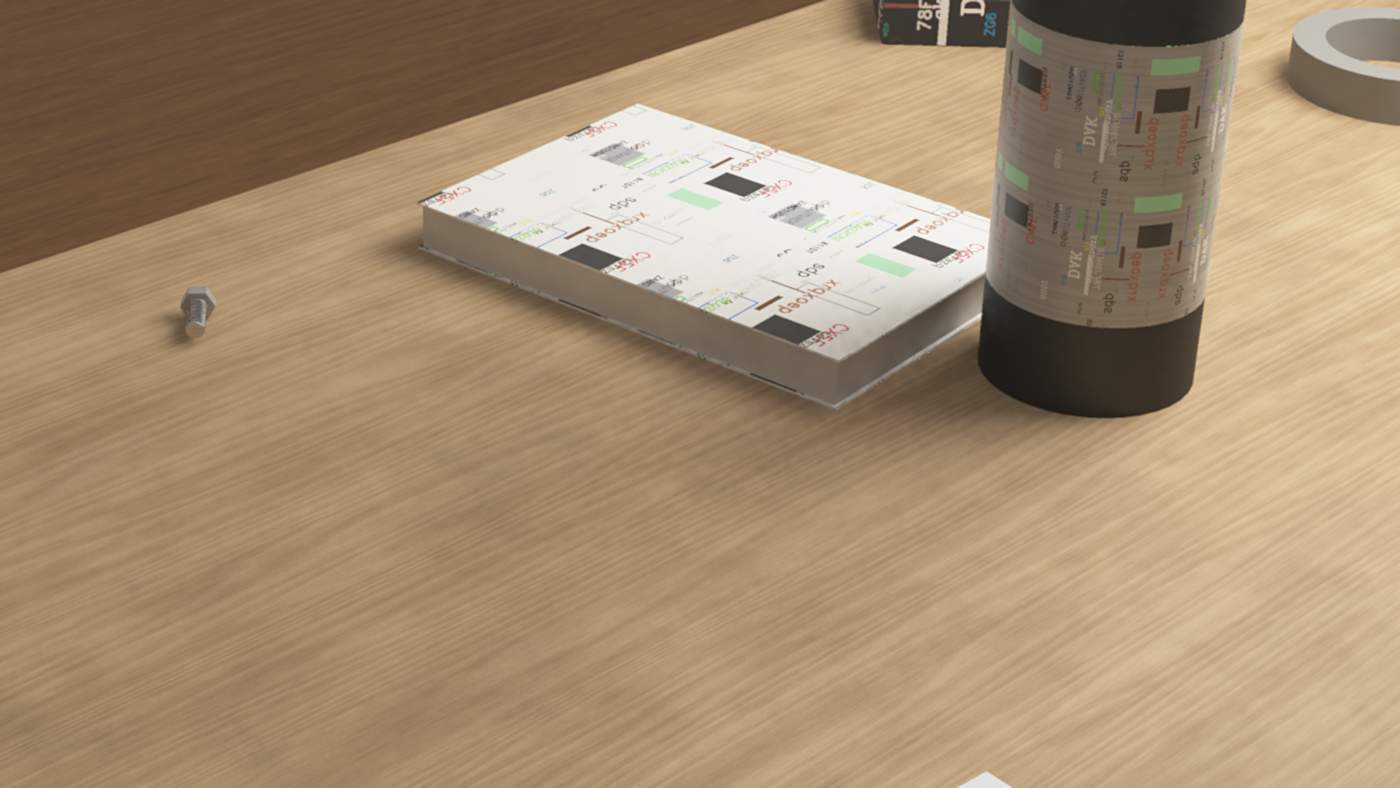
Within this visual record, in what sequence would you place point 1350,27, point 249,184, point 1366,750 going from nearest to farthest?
point 1366,750 → point 1350,27 → point 249,184

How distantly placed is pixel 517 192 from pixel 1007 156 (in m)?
0.242

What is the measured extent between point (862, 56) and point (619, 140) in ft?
0.708

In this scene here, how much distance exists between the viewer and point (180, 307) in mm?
1062

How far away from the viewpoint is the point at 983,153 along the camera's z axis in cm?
124.9

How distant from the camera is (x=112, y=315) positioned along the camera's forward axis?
106.8 cm

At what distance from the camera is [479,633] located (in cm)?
87.0

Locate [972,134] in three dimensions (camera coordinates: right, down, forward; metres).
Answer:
(0.134, -0.127, 1.269)

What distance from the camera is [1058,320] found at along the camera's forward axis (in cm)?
100.2

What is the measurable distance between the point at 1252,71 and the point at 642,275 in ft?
1.459

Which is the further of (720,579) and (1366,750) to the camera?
(720,579)

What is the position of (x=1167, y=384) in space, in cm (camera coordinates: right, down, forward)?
(18.5, -0.4, 102.1)

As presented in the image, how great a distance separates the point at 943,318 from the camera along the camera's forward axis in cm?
106.8

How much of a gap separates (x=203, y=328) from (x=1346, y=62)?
0.605 metres

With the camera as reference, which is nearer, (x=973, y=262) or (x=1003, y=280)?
(x=1003, y=280)

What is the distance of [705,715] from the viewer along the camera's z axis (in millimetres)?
833

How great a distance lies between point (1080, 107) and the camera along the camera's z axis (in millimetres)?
960
